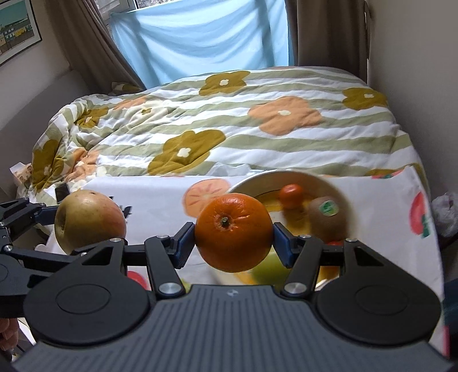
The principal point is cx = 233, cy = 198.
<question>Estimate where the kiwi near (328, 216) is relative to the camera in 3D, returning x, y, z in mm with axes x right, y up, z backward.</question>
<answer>(119, -49, -242)</answer>
